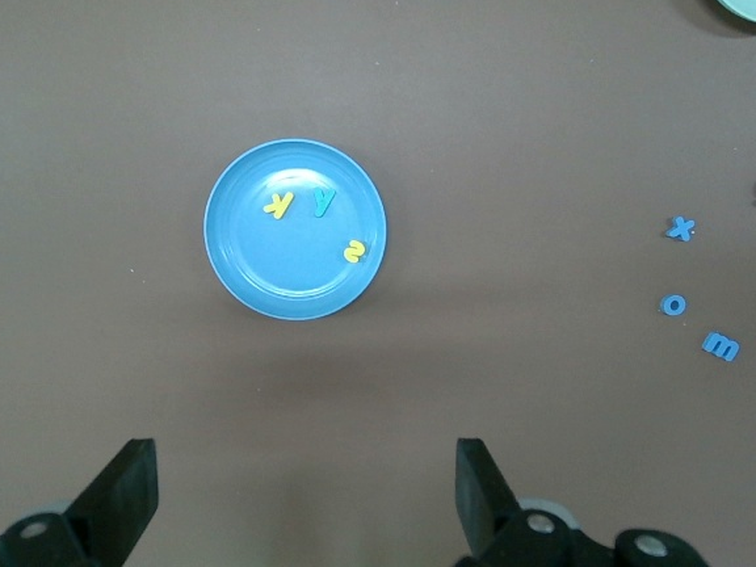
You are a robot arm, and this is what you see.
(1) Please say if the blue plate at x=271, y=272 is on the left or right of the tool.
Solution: Left
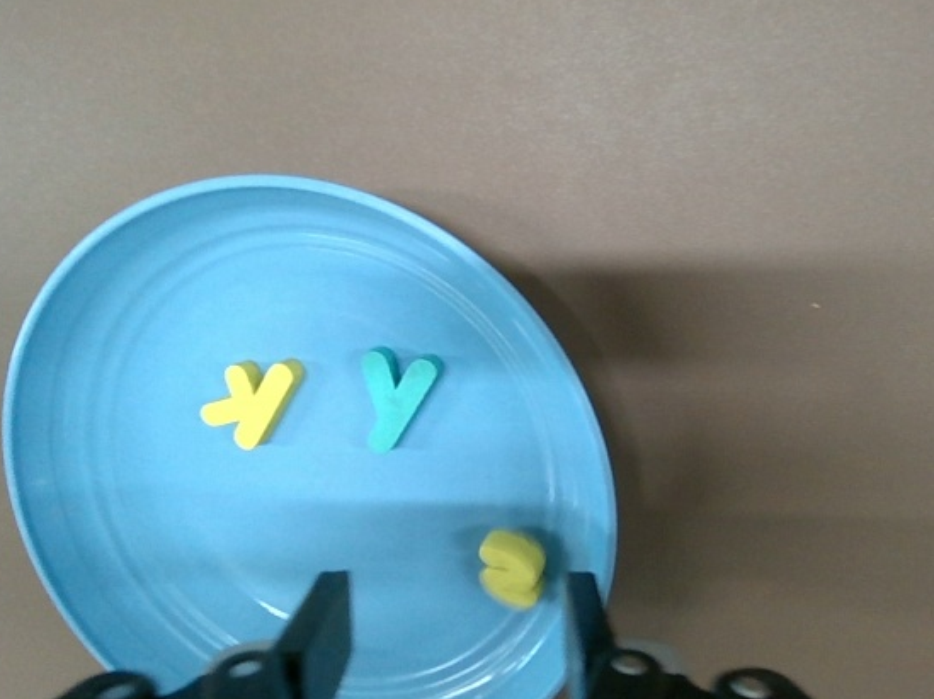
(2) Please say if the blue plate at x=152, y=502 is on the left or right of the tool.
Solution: Left
